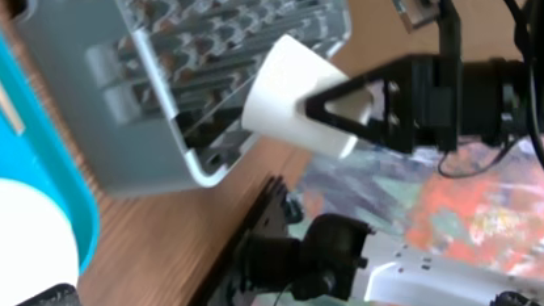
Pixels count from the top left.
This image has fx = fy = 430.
> What's the depth of the spot at pixel (122, 212) in this frame? Round it.
Approx. 40 centimeters
> Tell me the distance from the viewpoint to the spot at pixel (230, 41). Round it.
Approx. 54 centimeters
> Is the spot at pixel (244, 176) out past 40 centimeters from the camera?
Yes
